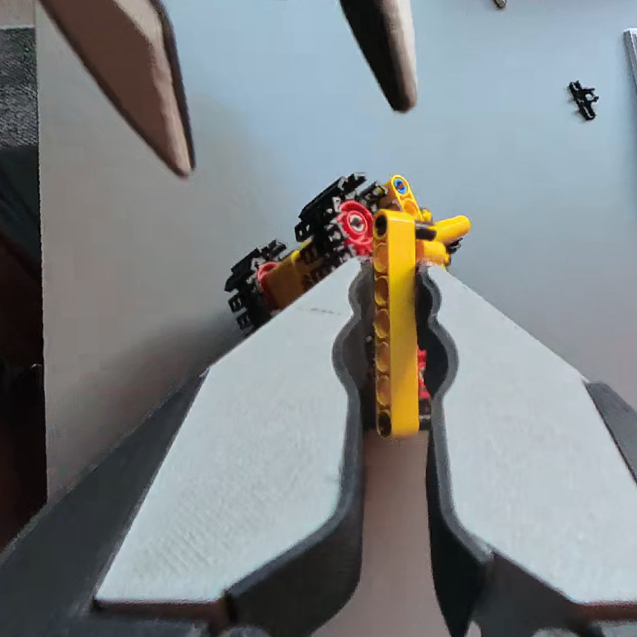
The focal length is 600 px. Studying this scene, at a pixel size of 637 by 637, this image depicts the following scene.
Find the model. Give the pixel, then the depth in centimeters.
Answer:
(324, 250), 17.0 centimeters

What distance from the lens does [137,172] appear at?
0.847ft

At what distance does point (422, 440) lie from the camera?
220mm

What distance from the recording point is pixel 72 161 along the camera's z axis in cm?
25.9

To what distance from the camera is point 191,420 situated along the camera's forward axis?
0.090 m

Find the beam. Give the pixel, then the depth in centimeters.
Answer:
(394, 336), 14.0 centimeters

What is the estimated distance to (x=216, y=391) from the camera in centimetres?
9.6

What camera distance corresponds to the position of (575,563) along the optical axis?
0.064 meters

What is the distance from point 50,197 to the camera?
254 mm
